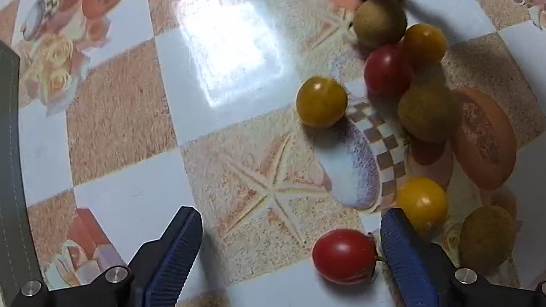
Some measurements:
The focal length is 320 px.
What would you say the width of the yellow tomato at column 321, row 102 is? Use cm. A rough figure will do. roughly 2 cm
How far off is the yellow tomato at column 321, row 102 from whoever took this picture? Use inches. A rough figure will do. Close to 5 in.
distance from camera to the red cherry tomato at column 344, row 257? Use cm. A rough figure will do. I'd estimate 11 cm.
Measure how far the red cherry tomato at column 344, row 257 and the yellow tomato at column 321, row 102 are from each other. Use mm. It comes to 61 mm.
